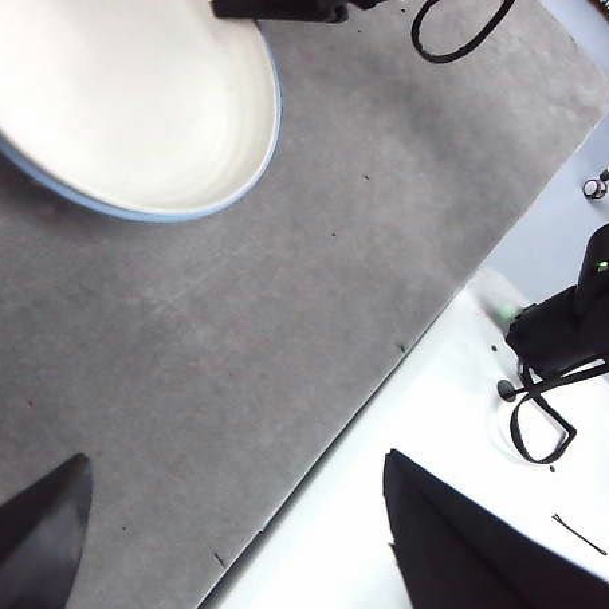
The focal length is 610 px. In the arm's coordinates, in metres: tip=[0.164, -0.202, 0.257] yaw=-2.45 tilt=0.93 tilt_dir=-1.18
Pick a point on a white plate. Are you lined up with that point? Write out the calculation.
White plate: at (109, 99)
Going straight down, the gripper lands at: (74, 591)
Error right in the image ≈ -0.022 m (measured parallel to the ground, though from here the point appears right of the landing spot)
Error up in the image ≈ 0.320 m
Image right, in the arm's axes = (cos(yaw), sin(yaw)) = (cos(-2.45), sin(-2.45)) = (-0.770, -0.638)
Image up, in the arm's axes = (-sin(yaw), cos(yaw)) = (0.638, -0.770)
Move = error right × image right + error up × image up = -0.022 × (-0.770, -0.638) + 0.320 × (0.638, -0.770) = (0.221, -0.232) m
New position = tip + move = (0.164, -0.202) + (0.221, -0.232) = (0.385, -0.434) m
Distance to move = √(0.221² + (-0.232)²) = 0.320 m
Lined up (within 0.02 m)? 0.320 ≥ 0.02, so no
